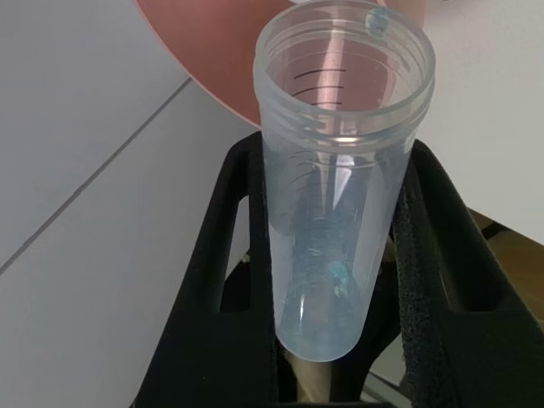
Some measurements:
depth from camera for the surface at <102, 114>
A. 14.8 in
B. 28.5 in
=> A
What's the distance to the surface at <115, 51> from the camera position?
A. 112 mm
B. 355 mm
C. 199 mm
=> B
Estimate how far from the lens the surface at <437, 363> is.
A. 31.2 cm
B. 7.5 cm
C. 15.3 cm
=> B
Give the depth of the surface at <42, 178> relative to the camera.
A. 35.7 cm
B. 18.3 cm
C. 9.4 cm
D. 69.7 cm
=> A
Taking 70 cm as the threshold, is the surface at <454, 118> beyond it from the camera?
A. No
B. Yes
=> A
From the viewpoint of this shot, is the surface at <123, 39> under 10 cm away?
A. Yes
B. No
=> B
